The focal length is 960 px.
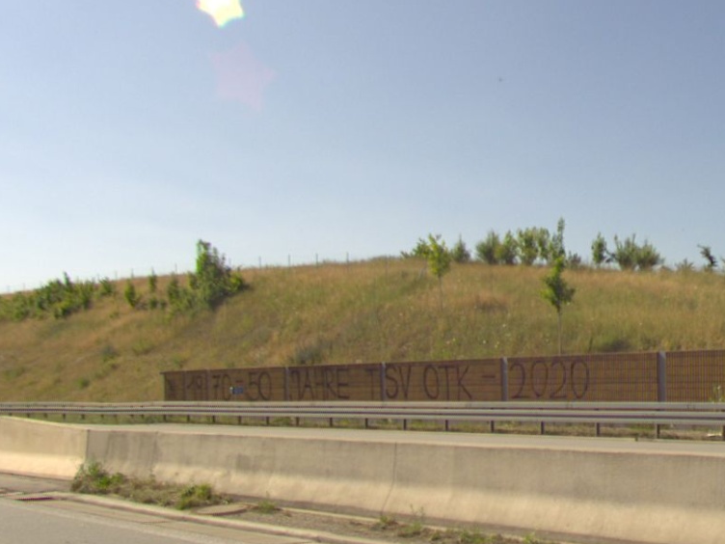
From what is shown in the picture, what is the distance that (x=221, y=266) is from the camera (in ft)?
236

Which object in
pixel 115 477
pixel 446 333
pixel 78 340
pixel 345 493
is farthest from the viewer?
pixel 78 340

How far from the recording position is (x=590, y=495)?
8.18m

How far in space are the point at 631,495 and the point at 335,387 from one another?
95.4 ft

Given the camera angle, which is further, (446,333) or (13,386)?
(13,386)

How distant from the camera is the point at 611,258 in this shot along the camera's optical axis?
56715 mm

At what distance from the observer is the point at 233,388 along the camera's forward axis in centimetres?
4201

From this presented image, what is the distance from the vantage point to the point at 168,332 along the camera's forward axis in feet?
224

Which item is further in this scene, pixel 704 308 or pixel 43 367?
pixel 43 367

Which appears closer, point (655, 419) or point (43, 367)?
point (655, 419)

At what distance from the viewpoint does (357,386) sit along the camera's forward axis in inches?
1401

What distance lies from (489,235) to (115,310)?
34758 mm

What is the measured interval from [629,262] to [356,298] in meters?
16.5

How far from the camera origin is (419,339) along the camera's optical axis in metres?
44.9

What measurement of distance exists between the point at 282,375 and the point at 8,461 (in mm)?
21327

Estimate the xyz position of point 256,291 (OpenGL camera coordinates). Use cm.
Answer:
(-688, -139, -6813)

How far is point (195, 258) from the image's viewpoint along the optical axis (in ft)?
238

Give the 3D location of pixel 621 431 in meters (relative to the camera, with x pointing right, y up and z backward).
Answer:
(7.06, -4.21, -25.55)

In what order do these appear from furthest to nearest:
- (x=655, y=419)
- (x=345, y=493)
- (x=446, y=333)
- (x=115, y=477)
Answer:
(x=446, y=333) → (x=655, y=419) → (x=115, y=477) → (x=345, y=493)

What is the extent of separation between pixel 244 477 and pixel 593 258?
151ft

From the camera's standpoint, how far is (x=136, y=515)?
1232 centimetres

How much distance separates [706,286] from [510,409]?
1779cm

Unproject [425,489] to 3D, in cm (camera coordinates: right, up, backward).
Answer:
(64, -216, -981)
